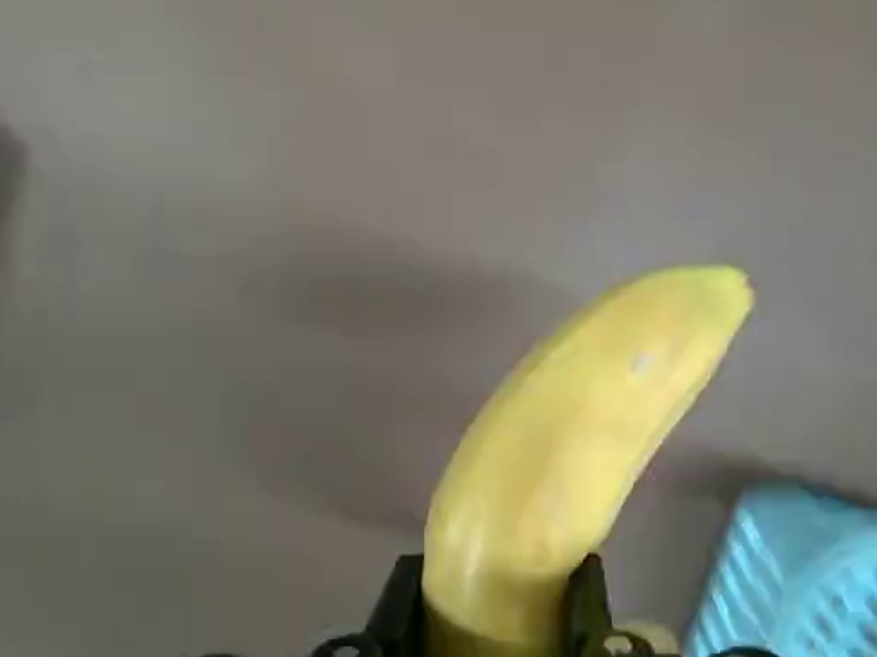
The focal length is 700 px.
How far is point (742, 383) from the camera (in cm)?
43.9
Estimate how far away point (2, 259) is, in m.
0.421
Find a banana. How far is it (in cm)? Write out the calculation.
Pixel: (536, 481)
Edges: (451, 464), (606, 533)
Apparent size = √((606 - 451)² + (533 - 464)²) = 170 px
Real size ≈ 3.5 cm
Depth = focal length × real size / apparent size = 700 × 3.5 / 170 = 14.4 cm
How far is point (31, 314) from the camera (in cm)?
42.5
